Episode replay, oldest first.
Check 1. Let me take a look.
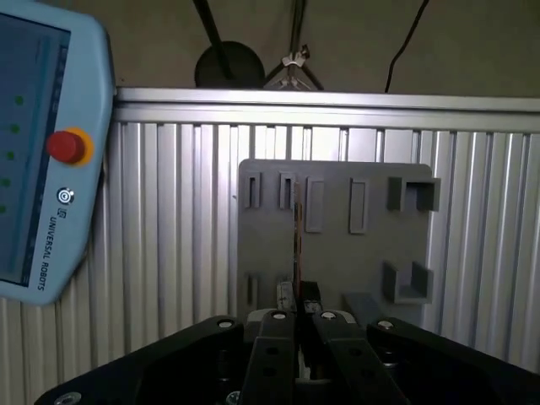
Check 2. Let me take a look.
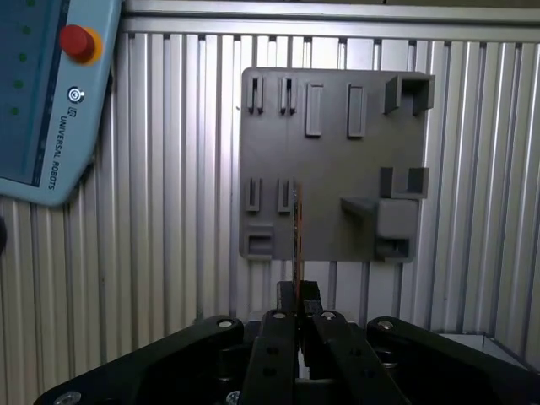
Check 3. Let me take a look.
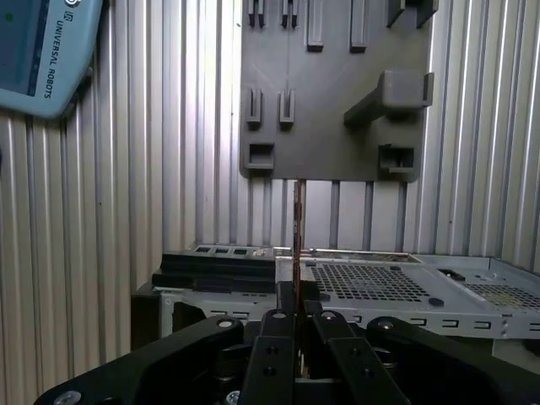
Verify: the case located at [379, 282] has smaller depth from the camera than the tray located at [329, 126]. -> Yes.
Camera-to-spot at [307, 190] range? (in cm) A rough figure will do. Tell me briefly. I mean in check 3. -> Maybe 39 cm.
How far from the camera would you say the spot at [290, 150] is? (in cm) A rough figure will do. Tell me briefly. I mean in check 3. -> I'd estimate 38 cm.
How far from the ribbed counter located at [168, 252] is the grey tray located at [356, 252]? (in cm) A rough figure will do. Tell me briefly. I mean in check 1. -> Around 21 cm.
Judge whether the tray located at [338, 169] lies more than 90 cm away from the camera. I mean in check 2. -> No.
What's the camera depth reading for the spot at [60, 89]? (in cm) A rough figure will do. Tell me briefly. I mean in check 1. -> Somewhere near 32 cm.
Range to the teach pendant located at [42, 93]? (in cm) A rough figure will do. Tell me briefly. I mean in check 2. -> 35 cm.
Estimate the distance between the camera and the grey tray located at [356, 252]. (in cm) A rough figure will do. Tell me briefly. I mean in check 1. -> That's 36 cm.
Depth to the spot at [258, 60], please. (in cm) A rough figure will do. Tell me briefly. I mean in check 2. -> Looks like 38 cm.
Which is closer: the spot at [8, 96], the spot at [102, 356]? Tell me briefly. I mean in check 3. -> It looks like the spot at [8, 96] is nearer.
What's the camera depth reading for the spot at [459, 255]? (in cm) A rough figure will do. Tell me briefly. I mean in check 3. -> Roughly 39 cm from the viewpoint.
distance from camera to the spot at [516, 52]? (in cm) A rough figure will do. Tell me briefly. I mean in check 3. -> The spot at [516, 52] sits about 37 cm away.
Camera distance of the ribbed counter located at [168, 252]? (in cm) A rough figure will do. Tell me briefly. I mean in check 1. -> About 37 cm.
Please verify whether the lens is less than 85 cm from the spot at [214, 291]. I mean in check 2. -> Yes.
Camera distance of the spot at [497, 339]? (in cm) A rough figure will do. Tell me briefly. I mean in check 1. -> I'd say 38 cm.
